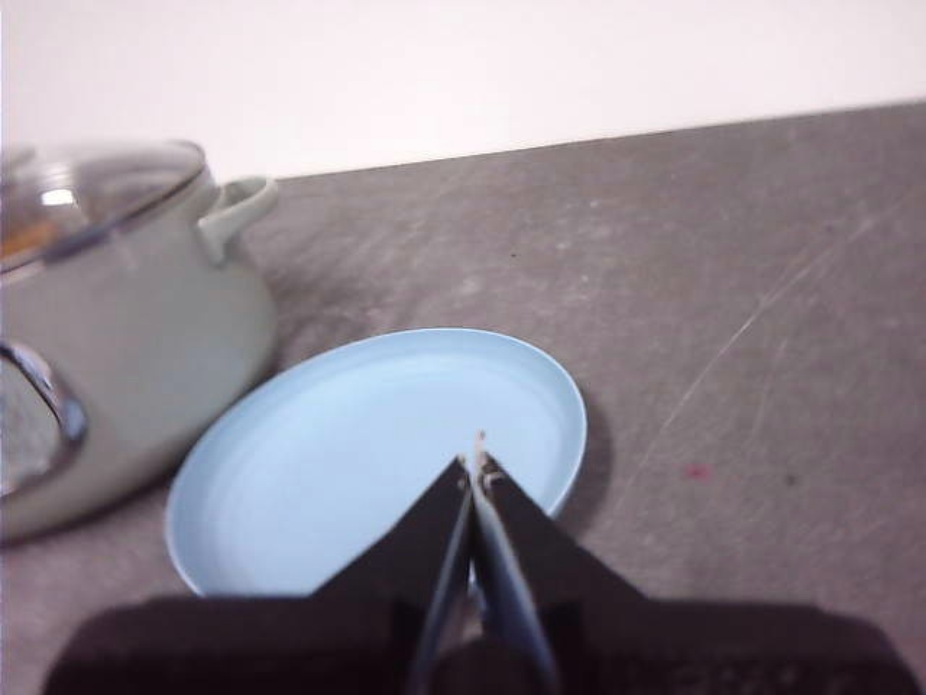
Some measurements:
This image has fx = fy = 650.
Query: If this photo were rotated 180 degrees, would the lid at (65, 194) end up left of centre?
Result: no
Query: A card covers exactly one half of the image, right or left. Which half must it be if the lid is showing?
Result: right
